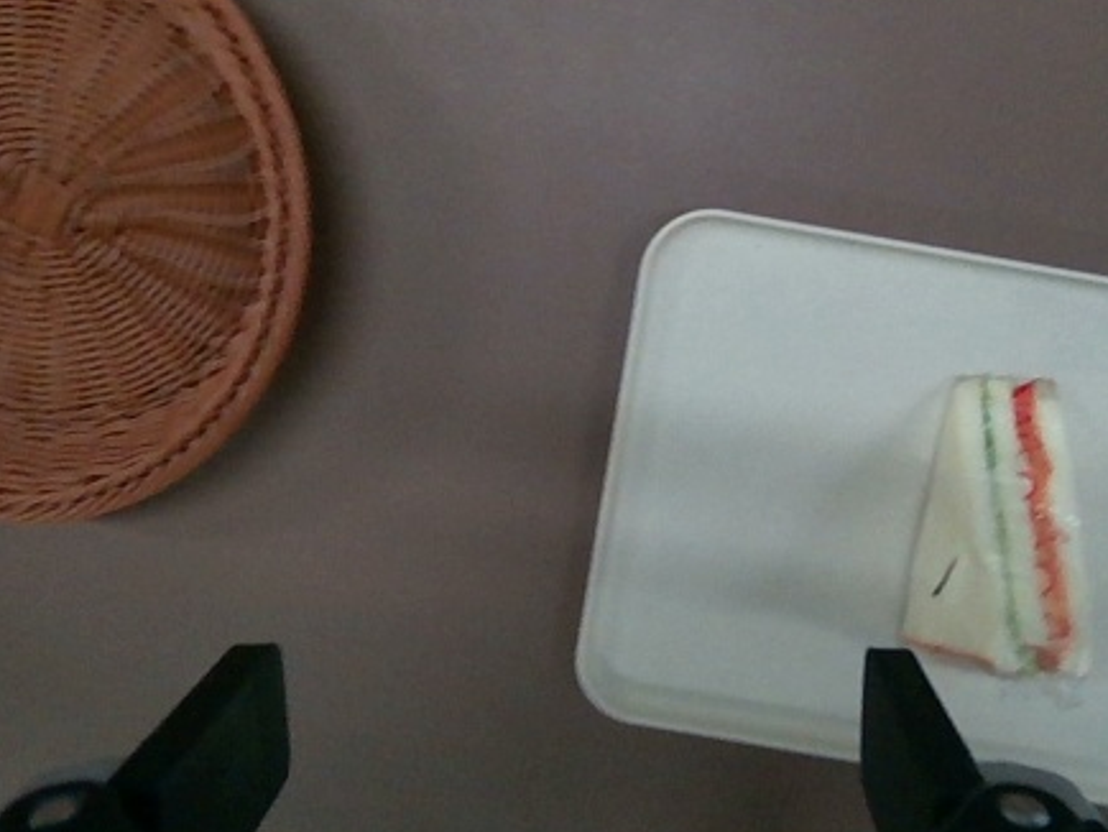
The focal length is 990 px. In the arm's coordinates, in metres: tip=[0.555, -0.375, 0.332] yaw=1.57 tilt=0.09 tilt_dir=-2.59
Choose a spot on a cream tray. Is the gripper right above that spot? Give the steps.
Cream tray: pixel (777, 458)
Spot straight below the gripper: (657, 384)
Error right in the image ≈ 0.060 m
Error up in the image ≈ -0.038 m
Image right, in the arm's axes = (cos(yaw), sin(yaw)) = (cos(1.57), sin(1.57)) = (0.001, 1.000)
Image up, in the arm's axes = (-sin(yaw), cos(yaw)) = (-1.000, 0.001)
Move = error right × image right + error up × image up = 0.060 × (0.001, 1.000) + (-0.038) × (-1.000, 0.001) = (0.038, 0.060) m
Target = tip + move = (0.555, -0.375) + (0.038, 0.060) = (0.593, -0.315) m
Distance to move = √(0.038² + 0.060²) = 0.071 m
Lined up (within 0.02 m)? 0.071 ≥ 0.02, so no
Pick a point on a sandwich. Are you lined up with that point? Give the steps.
Sandwich: pixel (1002, 527)
Spot straight below the gripper: (657, 384)
Error right in the image ≈ 0.155 m
Error up in the image ≈ -0.057 m
Image right, in the arm's axes = (cos(yaw), sin(yaw)) = (cos(1.57), sin(1.57)) = (0.001, 1.000)
Image up, in the arm's axes = (-sin(yaw), cos(yaw)) = (-1.000, 0.001)
Move = error right × image right + error up × image up = 0.155 × (0.001, 1.000) + (-0.057) × (-1.000, 0.001) = (0.057, 0.155) m
Target = tip + move = (0.555, -0.375) + (0.057, 0.155) = (0.612, -0.220) m
Distance to move = √(0.057² + 0.155²) = 0.165 m
Lined up (within 0.02 m)? 0.165 ≥ 0.02, so no
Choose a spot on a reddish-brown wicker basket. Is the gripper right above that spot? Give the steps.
Reddish-brown wicker basket: pixel (37, 190)
Spot straight below the gripper: (657, 384)
Error right in the image ≈ -0.303 m
Error up in the image ≈ 0.100 m
Image right, in the arm's axes = (cos(yaw), sin(yaw)) = (cos(1.57), sin(1.57)) = (0.001, 1.000)
Image up, in the arm's axes = (-sin(yaw), cos(yaw)) = (-1.000, 0.001)
Move = error right × image right + error up × image up = -0.303 × (0.001, 1.000) + 0.100 × (-1.000, 0.001) = (-0.100, -0.303) m
Target = tip + move = (0.555, -0.375) + (-0.100, -0.303) = (0.455, -0.678) m
Distance to move = √((-0.100)² + (-0.303)²) = 0.319 m
Lined up (within 0.02 m)? 0.319 ≥ 0.02, so no
